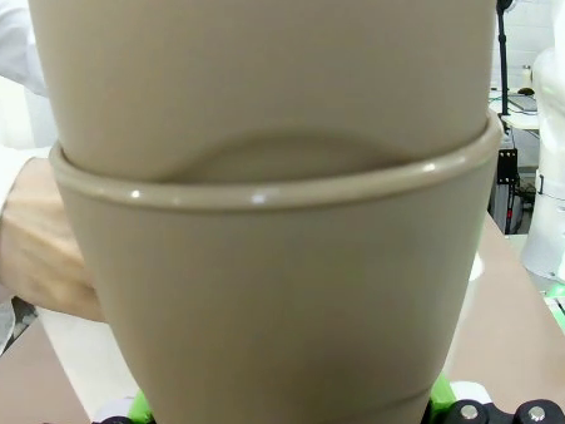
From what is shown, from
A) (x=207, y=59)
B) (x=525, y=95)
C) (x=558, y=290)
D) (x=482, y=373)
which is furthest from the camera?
(x=525, y=95)

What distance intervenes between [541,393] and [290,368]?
36.6 cm

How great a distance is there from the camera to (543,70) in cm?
63.1

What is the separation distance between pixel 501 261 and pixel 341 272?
558 millimetres

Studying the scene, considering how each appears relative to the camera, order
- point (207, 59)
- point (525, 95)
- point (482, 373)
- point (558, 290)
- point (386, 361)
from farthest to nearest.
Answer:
point (525, 95), point (558, 290), point (482, 373), point (386, 361), point (207, 59)

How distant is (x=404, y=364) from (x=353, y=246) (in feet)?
0.102

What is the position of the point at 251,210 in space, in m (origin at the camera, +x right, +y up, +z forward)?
(-0.004, 0.000, 0.057)

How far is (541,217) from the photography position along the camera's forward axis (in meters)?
0.716

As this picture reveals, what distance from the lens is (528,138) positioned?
1.933 m

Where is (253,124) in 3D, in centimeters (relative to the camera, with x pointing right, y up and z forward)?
(-0.3, 1.1, 5.6)

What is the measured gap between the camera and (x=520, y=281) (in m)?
0.494

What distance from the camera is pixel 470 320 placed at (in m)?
0.441

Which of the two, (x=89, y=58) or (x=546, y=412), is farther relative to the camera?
(x=546, y=412)

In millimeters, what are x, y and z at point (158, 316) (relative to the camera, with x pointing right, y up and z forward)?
(-19, -16, 68)

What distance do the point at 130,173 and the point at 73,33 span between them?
0.021 metres

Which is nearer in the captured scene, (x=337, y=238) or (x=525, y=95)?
(x=337, y=238)

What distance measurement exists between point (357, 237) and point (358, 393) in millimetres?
34

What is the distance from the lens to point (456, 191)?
2.51 inches

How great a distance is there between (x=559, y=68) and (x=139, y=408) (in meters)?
0.721

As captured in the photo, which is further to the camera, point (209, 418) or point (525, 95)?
point (525, 95)

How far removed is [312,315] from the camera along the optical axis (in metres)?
0.066

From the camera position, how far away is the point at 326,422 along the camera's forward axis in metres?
0.079

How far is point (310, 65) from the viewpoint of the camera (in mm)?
53
